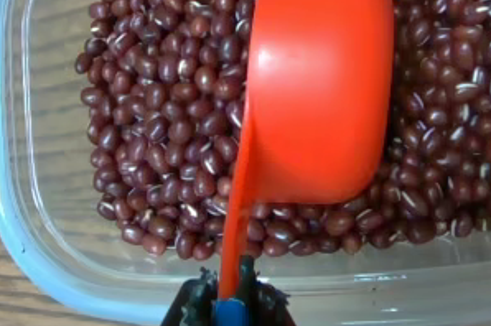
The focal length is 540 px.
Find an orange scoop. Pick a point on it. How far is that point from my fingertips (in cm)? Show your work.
Where the fingertips would meet: at (243, 311), depth ≈ 9.5 cm
Orange scoop: at (323, 28), depth ≈ 10.6 cm
Forward = object depth − fingertip depth = 10.6 − 9.5 = 1.1 cm
Right of the fingertips ≈ 1.6 cm
Down from the fingertips ≈ -5.2 cm
Distance = √(forward² + right² + down²) = √(1.1² + 1.6² + (-5.2)²) = 5.6 cm
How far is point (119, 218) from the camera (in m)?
0.16
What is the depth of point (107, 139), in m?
0.16
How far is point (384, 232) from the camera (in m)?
0.14
